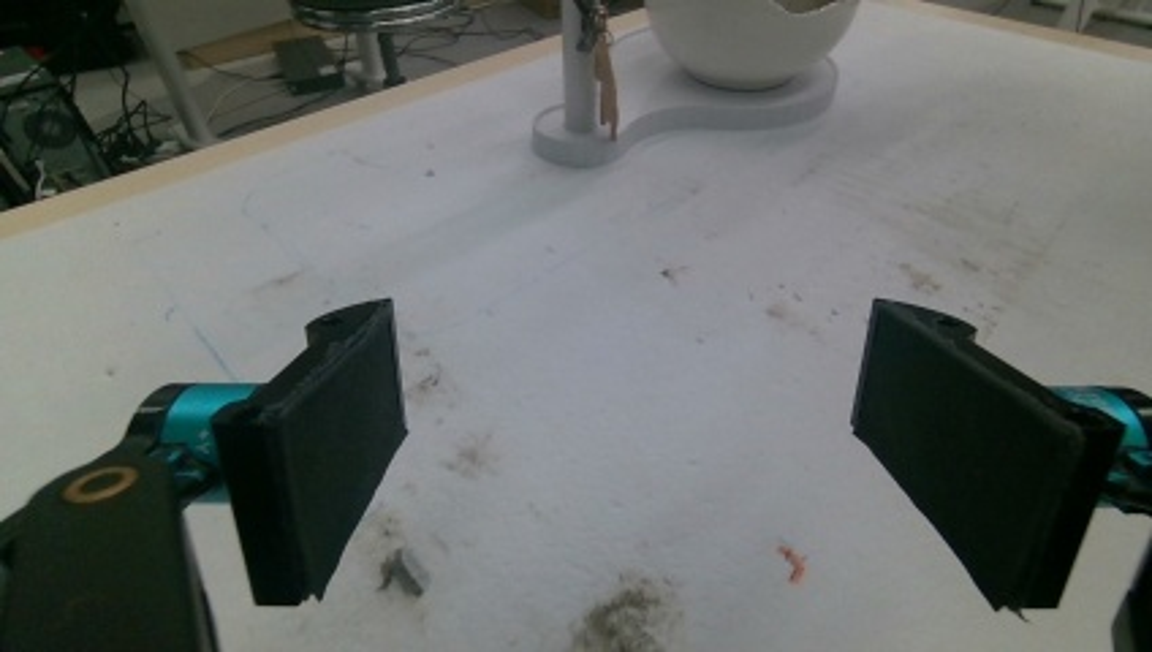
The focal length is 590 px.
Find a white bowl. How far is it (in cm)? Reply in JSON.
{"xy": [745, 44], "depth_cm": 35.2}
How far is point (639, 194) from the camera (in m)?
0.322
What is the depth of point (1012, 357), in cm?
23.4
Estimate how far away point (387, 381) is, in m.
0.098
